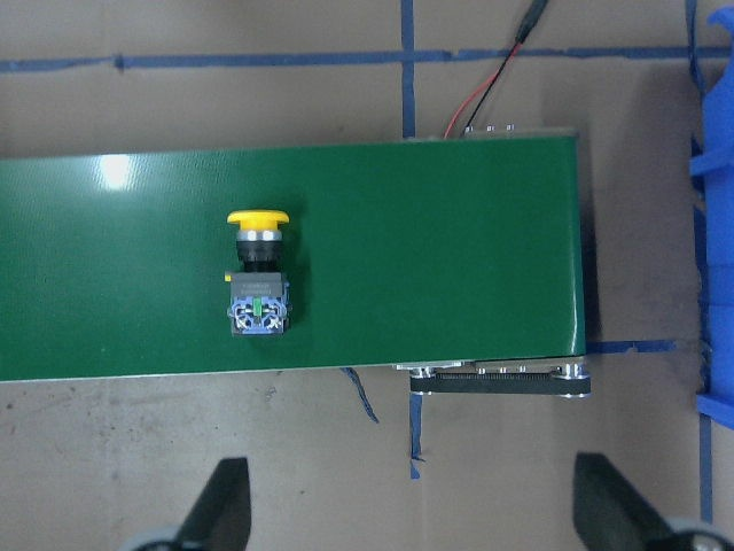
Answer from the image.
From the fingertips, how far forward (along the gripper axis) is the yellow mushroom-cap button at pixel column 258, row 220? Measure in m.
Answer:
0.197 m
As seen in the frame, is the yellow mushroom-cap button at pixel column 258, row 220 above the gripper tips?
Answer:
yes
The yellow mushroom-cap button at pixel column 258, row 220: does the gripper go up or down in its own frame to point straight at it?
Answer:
up
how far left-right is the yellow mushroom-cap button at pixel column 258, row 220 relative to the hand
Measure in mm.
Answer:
85 mm to the left
